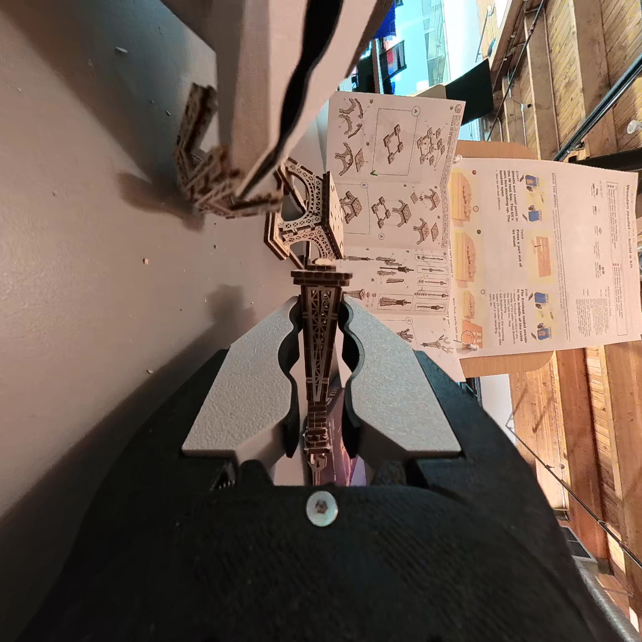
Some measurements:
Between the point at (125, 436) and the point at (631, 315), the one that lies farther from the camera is the point at (631, 315).
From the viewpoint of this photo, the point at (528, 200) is 40.2 cm away.
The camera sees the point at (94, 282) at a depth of 7.7 cm.
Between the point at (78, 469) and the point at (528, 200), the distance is 54.5 cm.
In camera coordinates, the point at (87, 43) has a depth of 8.0 cm.
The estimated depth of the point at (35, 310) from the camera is 6.4 cm.
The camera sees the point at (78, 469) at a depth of 7.0 cm.
